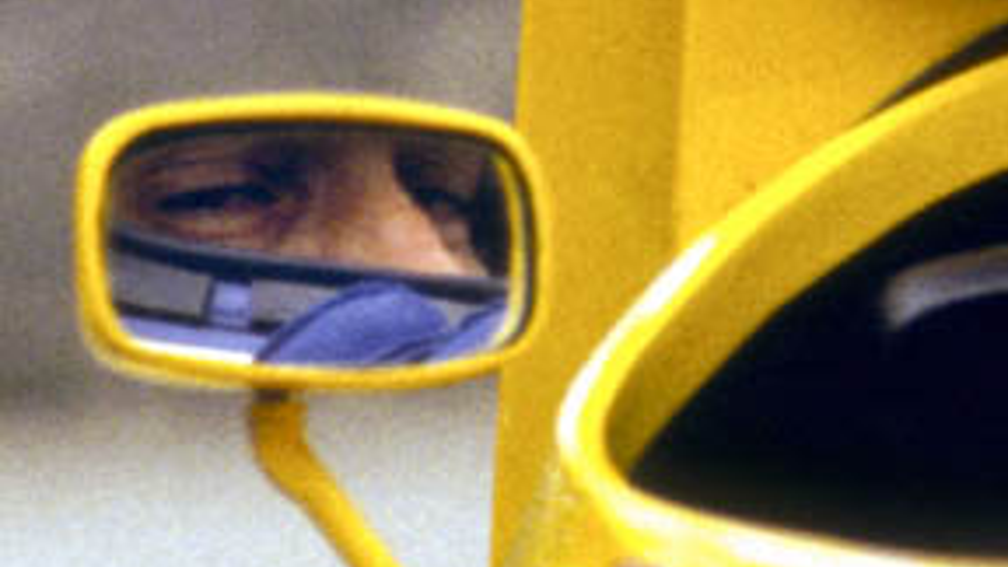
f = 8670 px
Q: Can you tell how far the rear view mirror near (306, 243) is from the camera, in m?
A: 2.754
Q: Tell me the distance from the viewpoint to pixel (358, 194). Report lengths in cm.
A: 276.6
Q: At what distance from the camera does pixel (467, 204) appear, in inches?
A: 107.7
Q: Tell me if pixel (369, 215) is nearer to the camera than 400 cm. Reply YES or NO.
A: YES
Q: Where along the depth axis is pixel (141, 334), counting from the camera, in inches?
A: 106.9
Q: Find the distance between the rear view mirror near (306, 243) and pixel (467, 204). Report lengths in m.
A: 0.058
